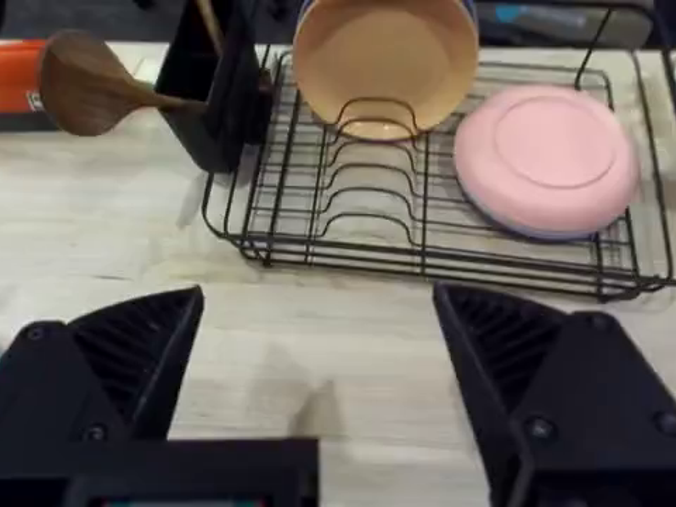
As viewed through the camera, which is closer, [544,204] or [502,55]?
[544,204]

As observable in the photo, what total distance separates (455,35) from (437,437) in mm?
359

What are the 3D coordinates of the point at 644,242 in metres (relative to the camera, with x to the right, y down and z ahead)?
(0.297, -0.011, 0.516)

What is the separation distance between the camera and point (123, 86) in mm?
376

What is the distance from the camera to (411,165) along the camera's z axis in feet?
1.81

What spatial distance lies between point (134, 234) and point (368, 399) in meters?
0.28

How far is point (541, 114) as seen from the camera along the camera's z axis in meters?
0.51

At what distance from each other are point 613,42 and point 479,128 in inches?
72.49

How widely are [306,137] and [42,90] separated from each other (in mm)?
299

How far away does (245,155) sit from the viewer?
56.1 cm

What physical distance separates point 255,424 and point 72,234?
274 mm

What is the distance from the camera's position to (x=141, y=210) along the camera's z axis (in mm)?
531

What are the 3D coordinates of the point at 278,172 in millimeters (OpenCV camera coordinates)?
(-65, -87, 551)

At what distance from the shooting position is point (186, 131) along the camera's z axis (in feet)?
1.47

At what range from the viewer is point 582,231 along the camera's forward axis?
48.4 centimetres

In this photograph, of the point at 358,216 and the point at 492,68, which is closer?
the point at 358,216

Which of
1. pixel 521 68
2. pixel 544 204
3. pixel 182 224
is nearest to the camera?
pixel 544 204

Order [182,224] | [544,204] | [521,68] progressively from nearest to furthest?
[544,204] < [182,224] < [521,68]

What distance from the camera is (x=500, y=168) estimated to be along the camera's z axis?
48.8cm

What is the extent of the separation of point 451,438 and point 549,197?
0.753 feet

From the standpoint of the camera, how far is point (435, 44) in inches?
19.49

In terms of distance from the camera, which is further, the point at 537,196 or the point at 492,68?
the point at 492,68

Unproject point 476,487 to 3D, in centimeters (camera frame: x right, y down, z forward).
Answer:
(11.1, 18.9, 42.4)
